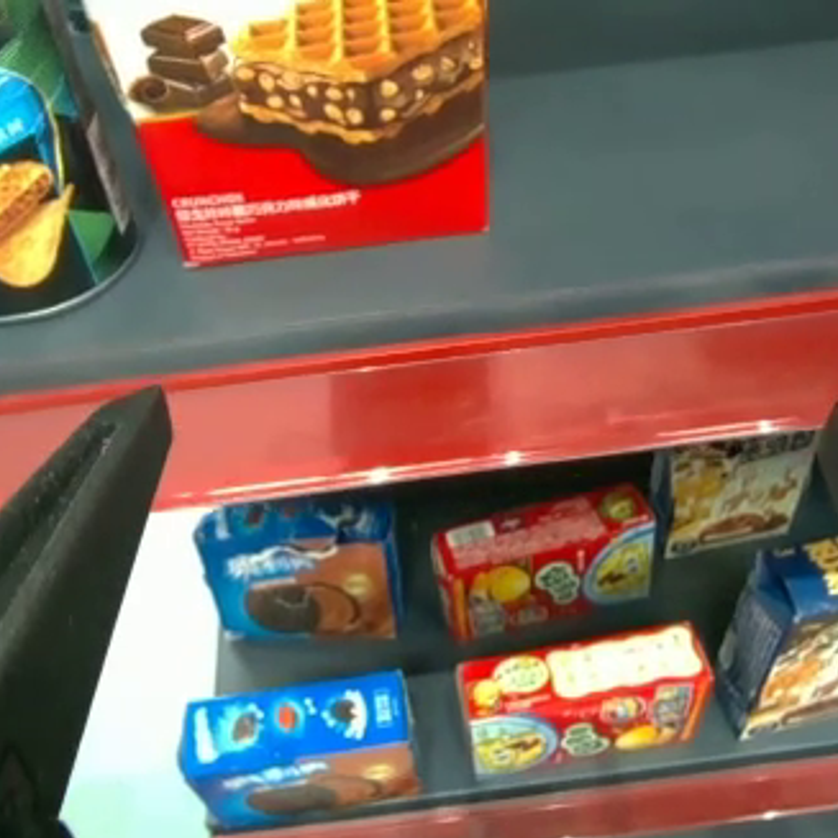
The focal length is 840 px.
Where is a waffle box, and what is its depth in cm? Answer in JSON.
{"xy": [306, 101], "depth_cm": 22.4}
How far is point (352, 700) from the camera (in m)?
0.50
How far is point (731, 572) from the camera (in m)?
0.64
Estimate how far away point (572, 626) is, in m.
0.61
